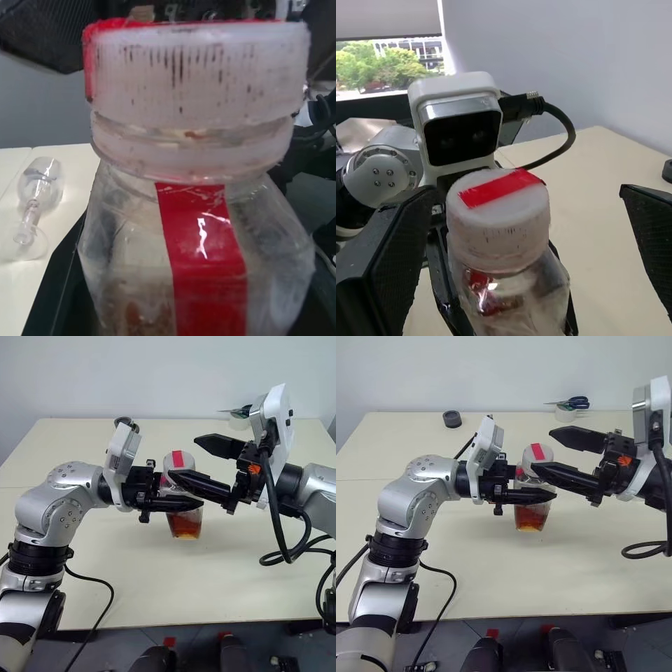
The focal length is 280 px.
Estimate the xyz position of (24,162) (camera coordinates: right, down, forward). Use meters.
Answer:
(-0.288, -0.012, 0.533)

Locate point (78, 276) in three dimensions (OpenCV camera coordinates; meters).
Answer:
(-0.020, 0.024, 0.059)

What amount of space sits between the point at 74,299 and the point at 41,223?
14.92 inches

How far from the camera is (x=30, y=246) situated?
0.356 metres

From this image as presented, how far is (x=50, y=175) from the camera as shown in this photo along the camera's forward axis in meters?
0.493

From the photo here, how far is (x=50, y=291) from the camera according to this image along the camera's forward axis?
5.8 centimetres

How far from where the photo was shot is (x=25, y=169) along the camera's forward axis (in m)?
0.511

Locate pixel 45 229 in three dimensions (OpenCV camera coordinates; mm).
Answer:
(-177, 88, 383)

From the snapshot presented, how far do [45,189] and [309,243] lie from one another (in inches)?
18.20

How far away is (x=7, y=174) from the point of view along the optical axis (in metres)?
0.498

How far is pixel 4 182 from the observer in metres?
0.475

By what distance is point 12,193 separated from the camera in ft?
1.477

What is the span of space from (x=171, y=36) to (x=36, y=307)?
63 millimetres

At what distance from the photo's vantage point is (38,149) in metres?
0.577

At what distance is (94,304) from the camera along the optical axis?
6.2 cm
